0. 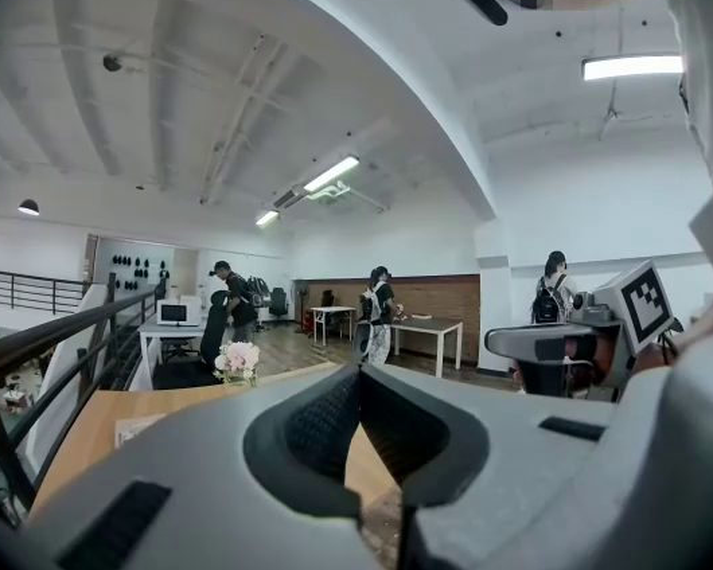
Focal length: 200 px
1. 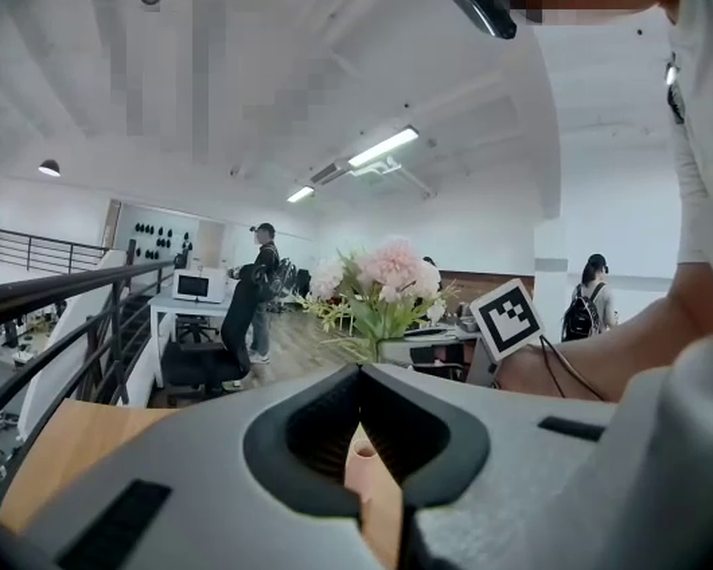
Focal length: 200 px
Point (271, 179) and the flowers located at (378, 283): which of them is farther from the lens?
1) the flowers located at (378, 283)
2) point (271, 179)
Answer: 2) point (271, 179)
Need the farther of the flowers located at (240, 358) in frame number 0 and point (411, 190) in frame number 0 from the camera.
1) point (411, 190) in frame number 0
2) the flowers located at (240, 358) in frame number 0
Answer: 1) point (411, 190) in frame number 0
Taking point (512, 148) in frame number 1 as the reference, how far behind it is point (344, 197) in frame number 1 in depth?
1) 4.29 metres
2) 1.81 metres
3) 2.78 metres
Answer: 3) 2.78 metres
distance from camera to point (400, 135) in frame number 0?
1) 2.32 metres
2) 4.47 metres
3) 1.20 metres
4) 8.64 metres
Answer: 1) 2.32 metres
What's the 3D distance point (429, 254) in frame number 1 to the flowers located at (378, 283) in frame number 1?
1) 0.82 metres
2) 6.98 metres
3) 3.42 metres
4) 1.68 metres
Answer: 3) 3.42 metres
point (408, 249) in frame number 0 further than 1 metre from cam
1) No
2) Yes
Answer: 2) Yes
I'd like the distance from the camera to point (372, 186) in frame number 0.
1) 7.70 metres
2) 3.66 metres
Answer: 2) 3.66 metres
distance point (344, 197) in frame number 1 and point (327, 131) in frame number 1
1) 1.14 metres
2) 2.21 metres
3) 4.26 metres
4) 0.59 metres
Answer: 2) 2.21 metres
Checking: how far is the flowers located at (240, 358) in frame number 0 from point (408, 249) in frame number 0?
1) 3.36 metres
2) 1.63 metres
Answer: 1) 3.36 metres
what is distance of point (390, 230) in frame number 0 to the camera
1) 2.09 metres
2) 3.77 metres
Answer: 2) 3.77 metres
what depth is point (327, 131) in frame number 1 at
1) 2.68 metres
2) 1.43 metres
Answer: 1) 2.68 metres
